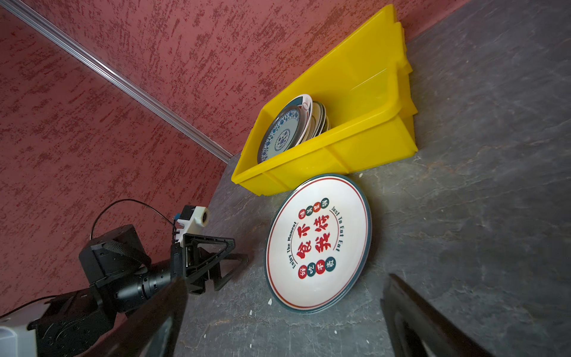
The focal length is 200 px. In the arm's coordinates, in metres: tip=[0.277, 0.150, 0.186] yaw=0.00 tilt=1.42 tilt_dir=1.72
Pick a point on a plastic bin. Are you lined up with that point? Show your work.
Plastic bin: pixel (340, 148)
Spot straight below the gripper: (423, 353)
Gap right in the picture ≈ 0.022 m (as if seen from straight overhead; perspective puts the point's pixel left of the landing spot)
Gap up in the picture ≈ 0.203 m
Picture right, in the arm's axes = (cos(yaw), sin(yaw)) = (cos(0.00), sin(0.00)) = (1.000, 0.000)
Picture up, in the arm's axes = (-sin(yaw), cos(yaw)) = (0.000, 1.000)
Move = gap right · picture right + gap up · picture up = 0.022 · (1.000, 0.000) + 0.203 · (0.000, 1.000) = (0.022, 0.203) m
Goal = tip + move = (0.277, 0.150) + (0.022, 0.203) = (0.299, 0.353) m
Length of the move = √(0.022² + 0.203²) = 0.204 m
Lined up (within 0.02 m)? 0.204 ≥ 0.02, so no
